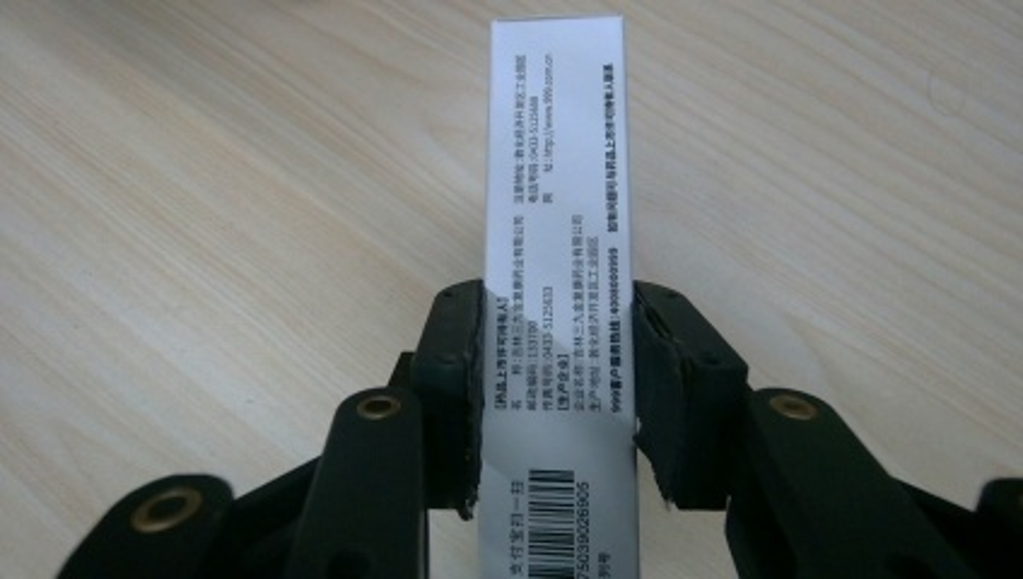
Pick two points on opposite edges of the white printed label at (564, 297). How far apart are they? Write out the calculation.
True span ≈ 2.3 cm
Opposite edges: (488, 297), (630, 297)
Apparent span = 630 − 488 = 142 px
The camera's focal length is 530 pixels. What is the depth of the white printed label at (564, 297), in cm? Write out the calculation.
Depth = focal length × true span / apparent span = 530 × 2.3 / 142 = 8.6 cm
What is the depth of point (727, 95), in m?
0.213
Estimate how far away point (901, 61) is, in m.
0.214
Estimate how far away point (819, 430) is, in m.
0.063
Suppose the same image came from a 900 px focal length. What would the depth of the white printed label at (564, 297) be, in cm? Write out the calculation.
Depth = focal length × true span / apparent span = 900 × 2.3 / 142 = 14.6 cm
